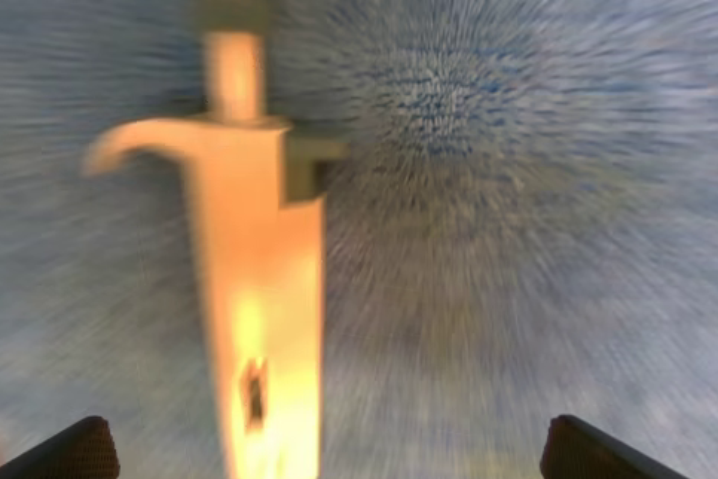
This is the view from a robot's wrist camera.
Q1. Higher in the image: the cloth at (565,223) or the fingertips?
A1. The cloth at (565,223).

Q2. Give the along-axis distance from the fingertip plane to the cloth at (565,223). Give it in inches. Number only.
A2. 1.9

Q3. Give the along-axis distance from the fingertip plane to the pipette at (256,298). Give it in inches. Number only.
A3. 1.4

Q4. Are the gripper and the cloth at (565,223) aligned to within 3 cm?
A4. No.

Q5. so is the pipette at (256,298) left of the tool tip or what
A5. Yes.

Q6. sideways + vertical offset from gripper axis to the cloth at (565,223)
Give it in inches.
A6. 2.4 right and 1.2 up

